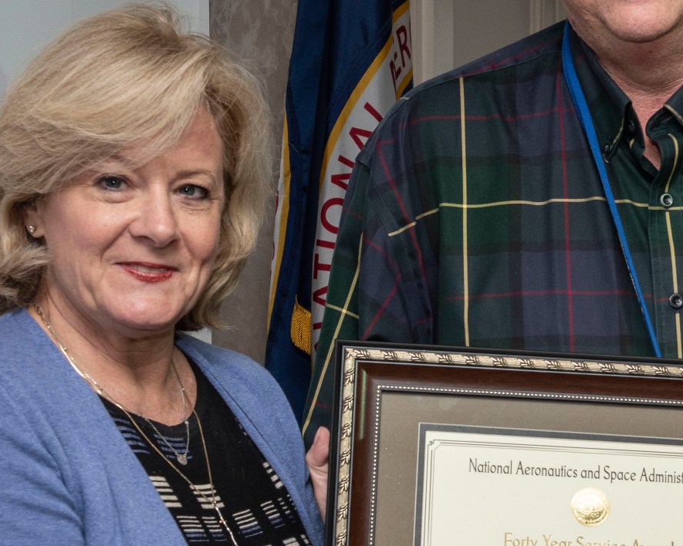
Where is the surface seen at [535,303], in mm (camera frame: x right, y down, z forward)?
(181, 28, 1396)

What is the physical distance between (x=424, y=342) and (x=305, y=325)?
1.03m

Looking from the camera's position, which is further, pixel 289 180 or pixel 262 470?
pixel 289 180

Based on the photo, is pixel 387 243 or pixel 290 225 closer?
pixel 387 243

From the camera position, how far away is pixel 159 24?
1.41 m

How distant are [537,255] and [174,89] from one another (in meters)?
0.36

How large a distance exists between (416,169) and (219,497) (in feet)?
1.20

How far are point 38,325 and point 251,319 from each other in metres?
1.38

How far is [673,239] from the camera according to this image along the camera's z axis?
1.39 meters

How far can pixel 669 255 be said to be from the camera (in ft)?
4.54

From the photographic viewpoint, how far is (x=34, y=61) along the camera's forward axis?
1.39m

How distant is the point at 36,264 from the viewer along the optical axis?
139 centimetres

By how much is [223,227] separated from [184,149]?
0.56ft

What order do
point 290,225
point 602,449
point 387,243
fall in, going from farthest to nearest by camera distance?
point 290,225
point 387,243
point 602,449

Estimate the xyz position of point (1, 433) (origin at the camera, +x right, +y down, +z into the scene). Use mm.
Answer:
(-267, 127, 1222)

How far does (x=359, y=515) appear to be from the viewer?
123 centimetres

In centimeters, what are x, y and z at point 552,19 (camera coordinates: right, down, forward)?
(45, -54, 321)

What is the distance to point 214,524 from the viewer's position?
53.5 inches

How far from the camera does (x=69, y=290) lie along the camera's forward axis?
4.52 feet

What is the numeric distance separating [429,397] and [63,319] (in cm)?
37

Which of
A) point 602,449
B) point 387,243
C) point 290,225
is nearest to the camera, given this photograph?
point 602,449

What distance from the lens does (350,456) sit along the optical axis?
1.23 metres
